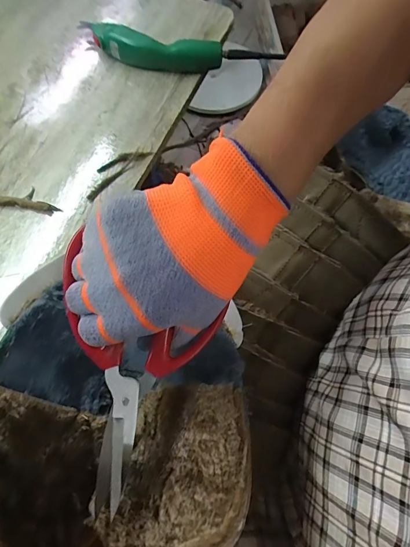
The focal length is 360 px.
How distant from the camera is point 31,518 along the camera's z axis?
0.746ft

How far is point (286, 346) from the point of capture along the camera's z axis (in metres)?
0.319

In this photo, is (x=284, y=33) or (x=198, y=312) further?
(x=284, y=33)

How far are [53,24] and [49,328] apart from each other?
65.1cm

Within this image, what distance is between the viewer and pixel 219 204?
0.630ft

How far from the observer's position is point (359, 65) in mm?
228

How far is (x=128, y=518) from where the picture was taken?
237 mm

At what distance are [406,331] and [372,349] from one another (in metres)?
0.036

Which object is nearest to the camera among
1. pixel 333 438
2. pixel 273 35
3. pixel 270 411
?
pixel 333 438

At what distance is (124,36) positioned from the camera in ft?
1.928

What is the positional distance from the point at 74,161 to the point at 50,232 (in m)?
0.119

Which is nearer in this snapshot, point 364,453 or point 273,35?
point 364,453

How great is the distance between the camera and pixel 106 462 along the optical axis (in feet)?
0.750

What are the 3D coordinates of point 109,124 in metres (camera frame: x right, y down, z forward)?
(-0.146, -0.227, 0.552)

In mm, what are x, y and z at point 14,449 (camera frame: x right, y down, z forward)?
(-119, 110, 226)

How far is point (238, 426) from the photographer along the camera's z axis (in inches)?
8.97

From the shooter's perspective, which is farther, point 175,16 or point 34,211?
point 175,16

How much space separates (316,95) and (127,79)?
0.477m

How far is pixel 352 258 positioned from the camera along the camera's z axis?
31.3 centimetres

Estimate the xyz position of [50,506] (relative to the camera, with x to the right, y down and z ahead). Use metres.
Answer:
(-0.100, 0.151, 0.234)

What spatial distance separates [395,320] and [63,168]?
0.478m

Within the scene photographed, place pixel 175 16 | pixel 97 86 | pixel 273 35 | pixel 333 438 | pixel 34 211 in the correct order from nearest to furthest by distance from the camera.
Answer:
pixel 333 438
pixel 34 211
pixel 97 86
pixel 175 16
pixel 273 35

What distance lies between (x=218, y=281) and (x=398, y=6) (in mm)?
249
